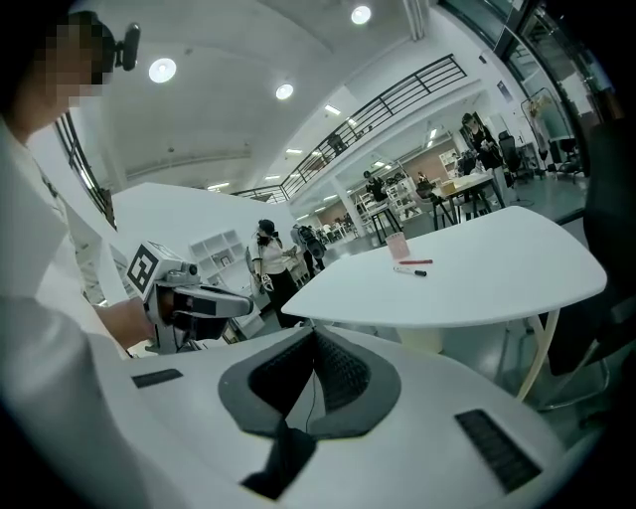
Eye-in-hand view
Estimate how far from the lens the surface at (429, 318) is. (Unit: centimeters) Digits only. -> 29
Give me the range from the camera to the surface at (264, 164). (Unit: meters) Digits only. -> 6.86
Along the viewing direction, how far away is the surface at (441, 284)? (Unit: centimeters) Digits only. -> 35
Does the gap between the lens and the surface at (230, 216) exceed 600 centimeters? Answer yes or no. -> No.
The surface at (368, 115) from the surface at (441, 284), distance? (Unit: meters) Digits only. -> 5.72
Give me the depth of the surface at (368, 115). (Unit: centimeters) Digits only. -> 370
